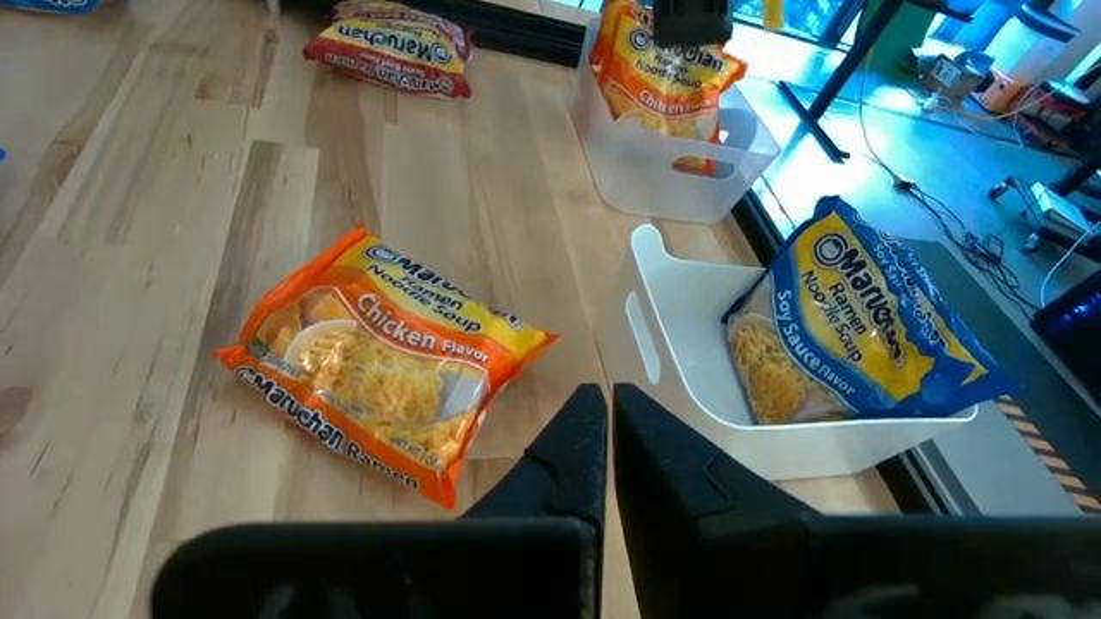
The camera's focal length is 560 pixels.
Input: Do you know how wide the red-and-yellow Maruchan noodle packet at pixel (381, 358) is?
Output: about 0.127m
Input: What's the camera depth reading for the red-and-yellow Maruchan noodle packet at pixel (381, 358)?
Output: about 0.270m
Input: What's the length of the vector from the blue Maruchan packet at pixel (854, 349) to the red-and-yellow Maruchan noodle packet at pixel (381, 358)?
Output: about 0.255m
Input: distance camera the blue Maruchan packet at pixel (854, 349)
Output: about 0.312m
